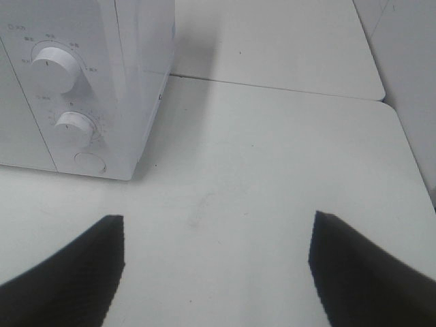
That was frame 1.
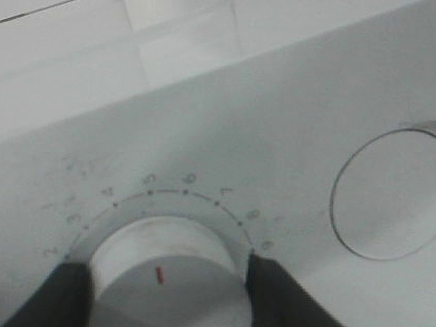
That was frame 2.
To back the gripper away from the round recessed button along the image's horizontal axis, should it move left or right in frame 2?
Left.
